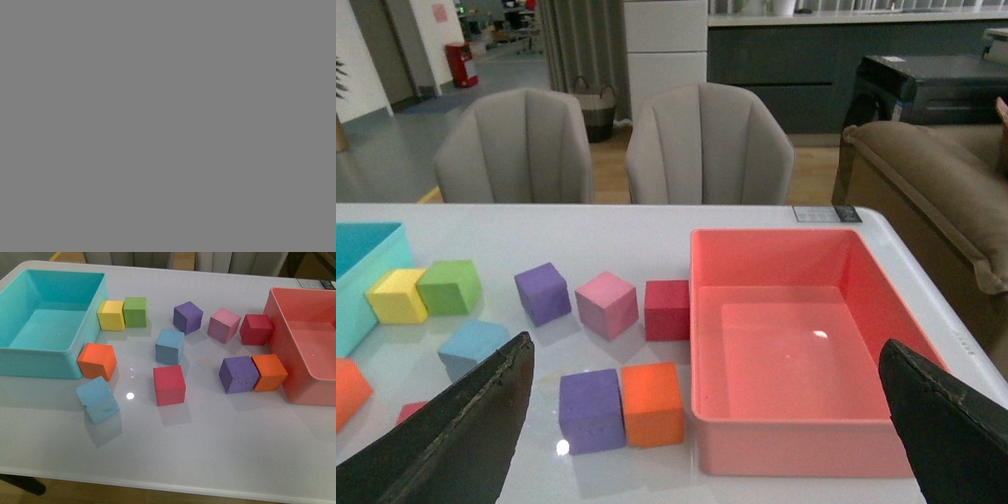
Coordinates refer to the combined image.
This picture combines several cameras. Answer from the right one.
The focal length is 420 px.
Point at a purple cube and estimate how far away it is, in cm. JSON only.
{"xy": [591, 410], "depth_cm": 41.8}
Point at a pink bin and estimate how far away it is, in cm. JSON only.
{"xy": [798, 453], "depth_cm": 38.7}
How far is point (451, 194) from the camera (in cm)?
119.8
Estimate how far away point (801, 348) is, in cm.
56.1
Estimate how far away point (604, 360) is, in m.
0.560
